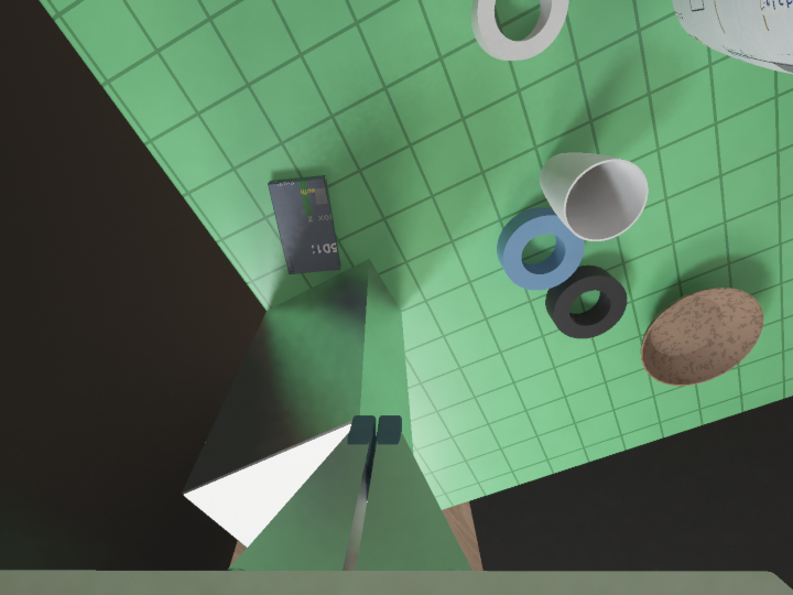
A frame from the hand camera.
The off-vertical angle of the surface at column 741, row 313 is 44°.
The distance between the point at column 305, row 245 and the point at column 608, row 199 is 8.1 in.
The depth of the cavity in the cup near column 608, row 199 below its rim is 2.6 in.
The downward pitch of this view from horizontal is 61°.
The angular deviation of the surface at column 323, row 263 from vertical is 90°.
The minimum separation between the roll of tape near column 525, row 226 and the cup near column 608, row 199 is 0.2 in.
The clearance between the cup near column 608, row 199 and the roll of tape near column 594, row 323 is 2.2 in.
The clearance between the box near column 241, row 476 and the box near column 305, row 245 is 0.2 in.
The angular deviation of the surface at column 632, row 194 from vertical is 4°.
